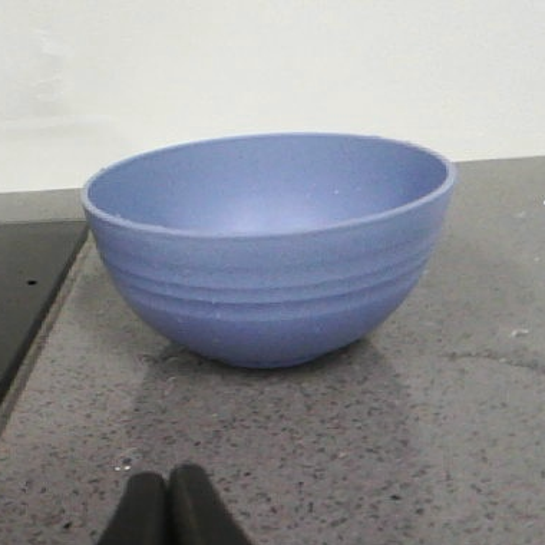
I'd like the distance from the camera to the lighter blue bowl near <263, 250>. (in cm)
Close to 22.7 cm.
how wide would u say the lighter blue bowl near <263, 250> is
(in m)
Best guess: 0.122 m.
